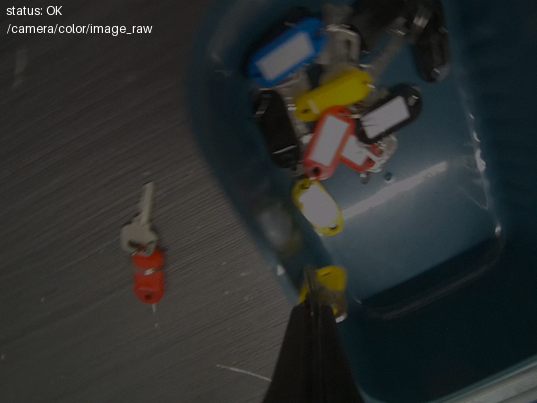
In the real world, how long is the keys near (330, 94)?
4.7 cm
